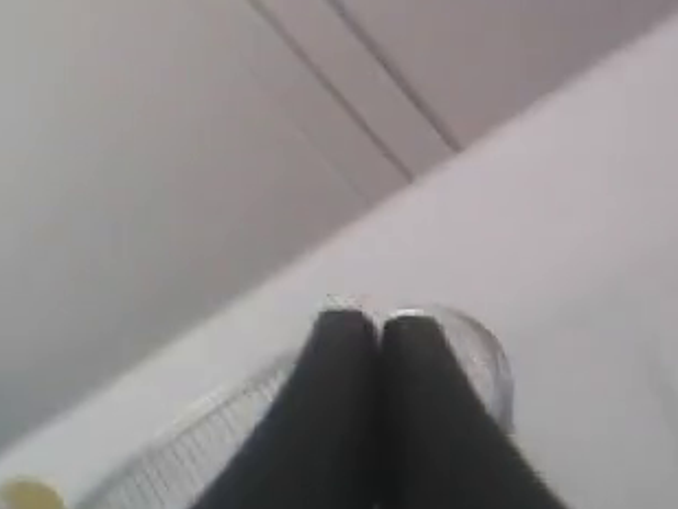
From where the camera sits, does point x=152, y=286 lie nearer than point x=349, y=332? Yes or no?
No
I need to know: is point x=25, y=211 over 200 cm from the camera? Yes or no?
No
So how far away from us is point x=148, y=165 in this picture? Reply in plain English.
113.4 cm.
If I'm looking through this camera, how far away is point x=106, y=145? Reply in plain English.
112.4 cm, roughly.
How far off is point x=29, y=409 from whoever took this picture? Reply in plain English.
129.7 cm or so.
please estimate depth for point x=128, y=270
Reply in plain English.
Roughly 120.1 cm.
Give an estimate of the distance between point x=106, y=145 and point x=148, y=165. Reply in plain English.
That's roughly 4.7 cm.
